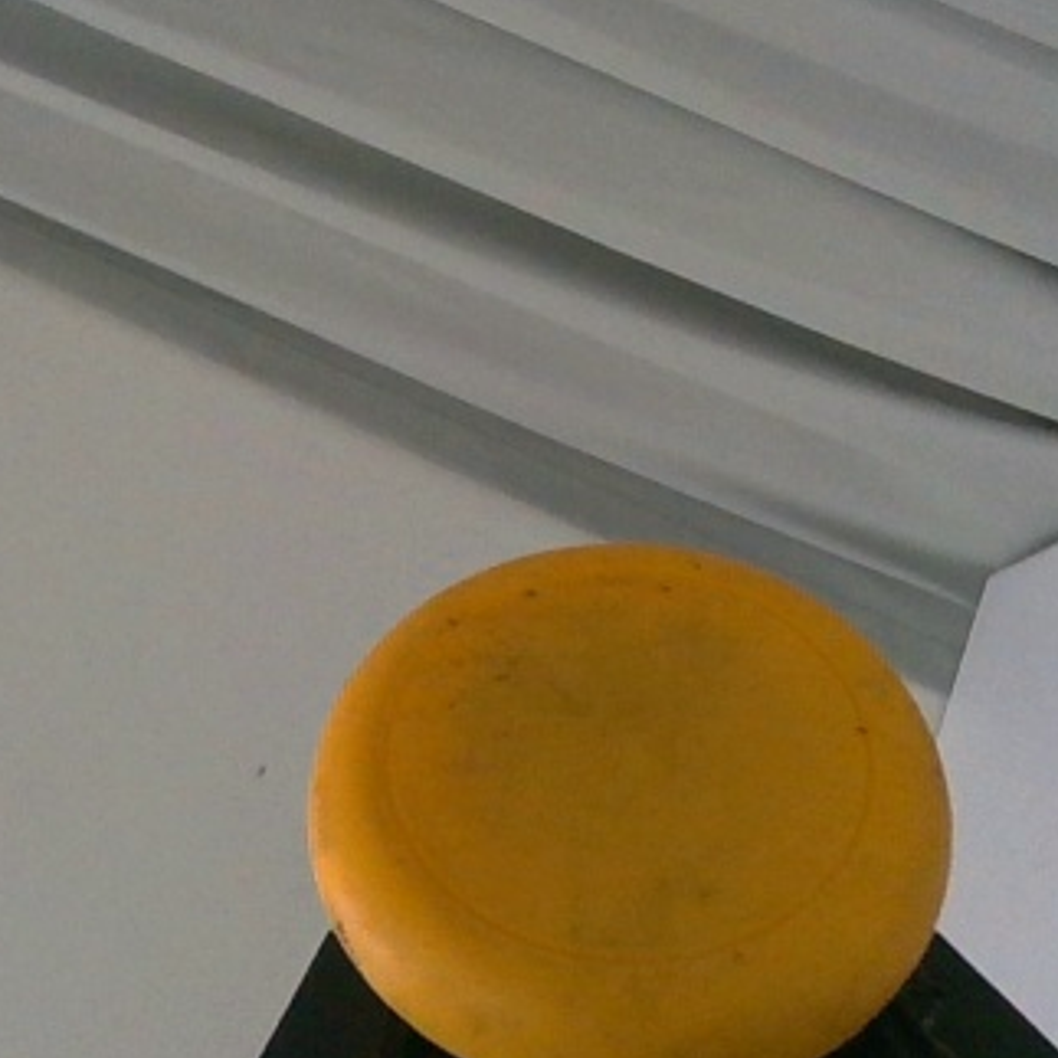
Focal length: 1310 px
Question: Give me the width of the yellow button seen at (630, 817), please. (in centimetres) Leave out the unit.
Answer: 3

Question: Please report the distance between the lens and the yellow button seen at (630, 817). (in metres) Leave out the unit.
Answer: 0.07

